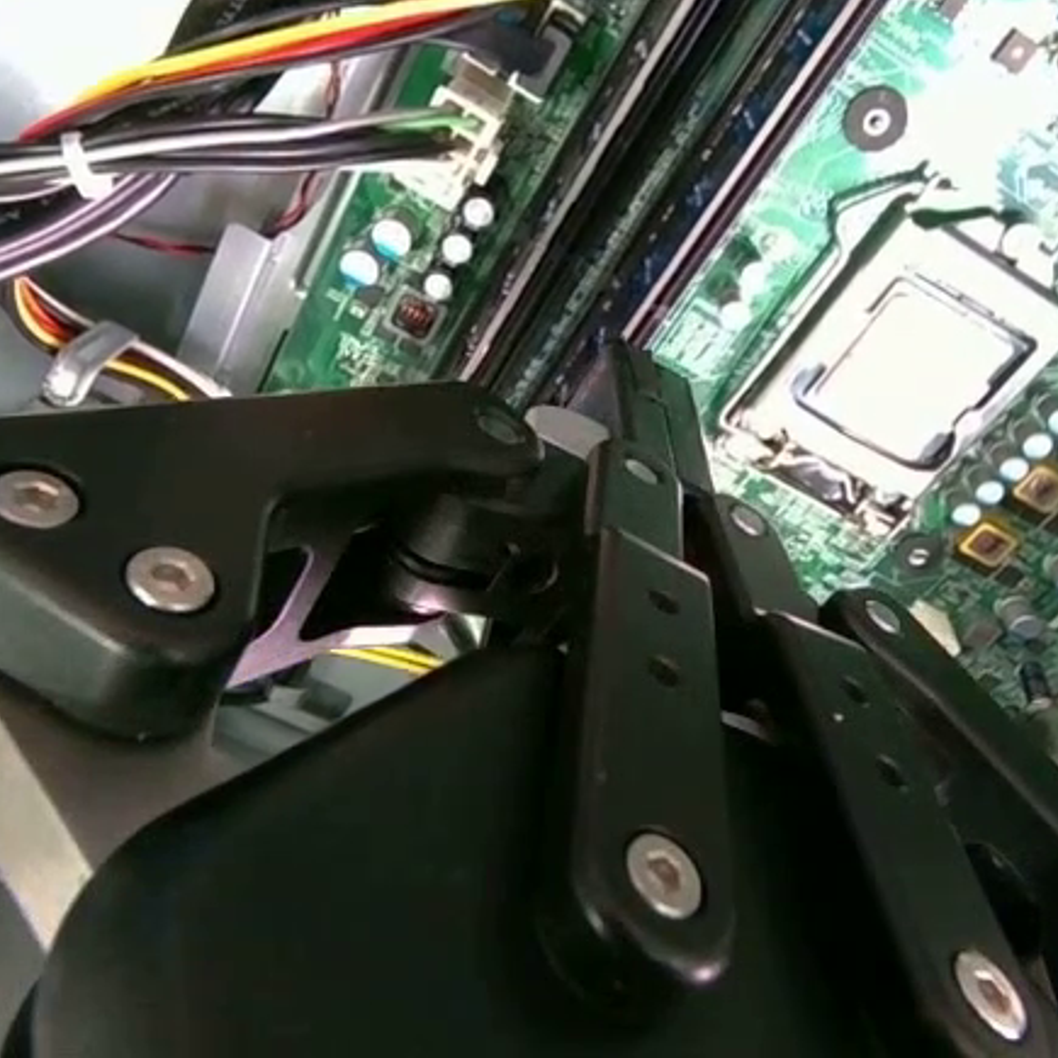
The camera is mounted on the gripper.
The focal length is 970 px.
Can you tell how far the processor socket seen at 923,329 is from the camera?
19.8cm.
